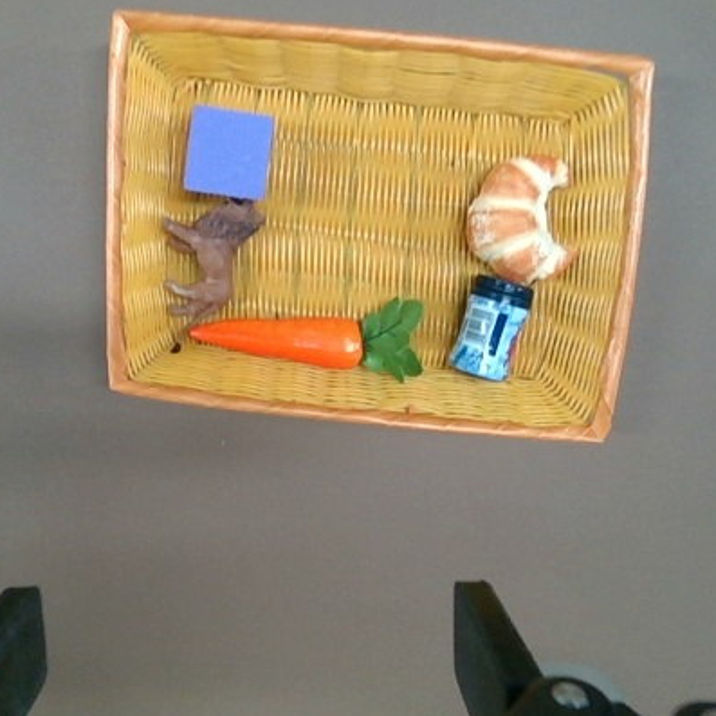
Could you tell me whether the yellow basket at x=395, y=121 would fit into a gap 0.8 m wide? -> yes
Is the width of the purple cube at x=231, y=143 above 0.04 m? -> yes
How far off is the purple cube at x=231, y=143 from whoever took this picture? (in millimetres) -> 512
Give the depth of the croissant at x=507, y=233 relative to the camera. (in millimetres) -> 533
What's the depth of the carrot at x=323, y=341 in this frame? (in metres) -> 0.567
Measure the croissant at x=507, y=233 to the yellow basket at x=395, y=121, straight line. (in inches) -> 5.1
